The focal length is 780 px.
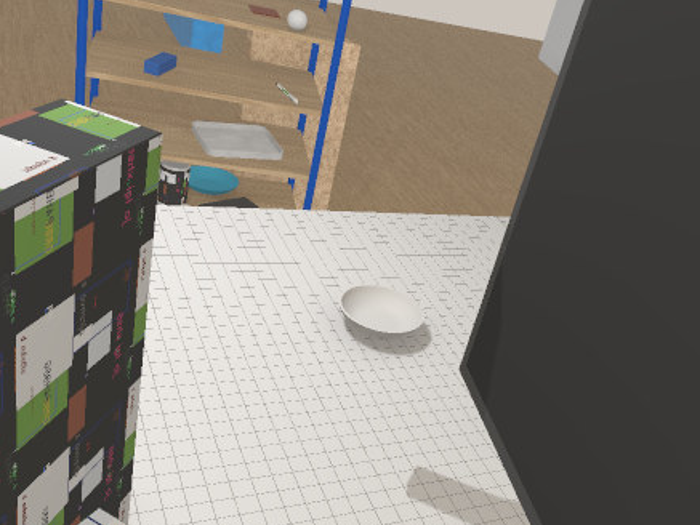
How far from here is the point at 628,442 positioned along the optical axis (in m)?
0.344

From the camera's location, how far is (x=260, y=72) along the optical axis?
199.7 cm

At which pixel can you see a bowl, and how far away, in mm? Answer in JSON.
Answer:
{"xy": [380, 311], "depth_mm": 846}

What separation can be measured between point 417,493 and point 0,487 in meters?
0.335

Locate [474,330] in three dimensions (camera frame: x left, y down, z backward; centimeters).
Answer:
(-8.6, 4.7, -52.6)

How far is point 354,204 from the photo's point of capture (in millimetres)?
2662

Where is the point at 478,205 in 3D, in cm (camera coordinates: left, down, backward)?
(-48.3, -21.1, -288.2)

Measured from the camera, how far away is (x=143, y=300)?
0.455m

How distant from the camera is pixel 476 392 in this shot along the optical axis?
514 mm

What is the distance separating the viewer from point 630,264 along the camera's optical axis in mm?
356

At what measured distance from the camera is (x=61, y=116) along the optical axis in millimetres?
403

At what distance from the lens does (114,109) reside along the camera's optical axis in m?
2.020
